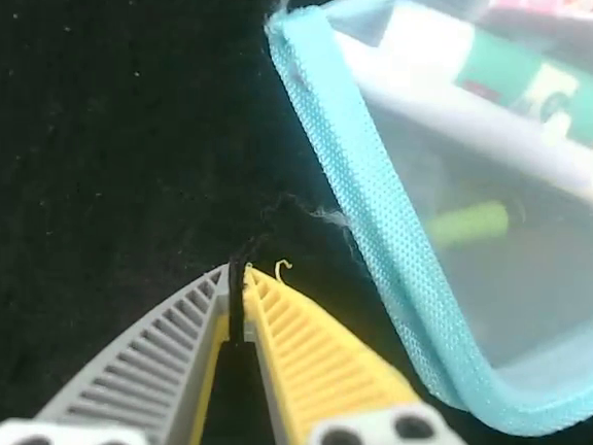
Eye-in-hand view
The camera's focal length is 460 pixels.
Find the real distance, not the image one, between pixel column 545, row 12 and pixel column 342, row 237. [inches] 4.2 inches.
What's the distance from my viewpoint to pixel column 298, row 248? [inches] 6.1 inches.
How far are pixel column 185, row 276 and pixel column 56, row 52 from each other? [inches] 3.7 inches.
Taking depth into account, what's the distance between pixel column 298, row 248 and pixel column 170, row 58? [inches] 3.2 inches.
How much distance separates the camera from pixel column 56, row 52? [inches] 6.5 inches.
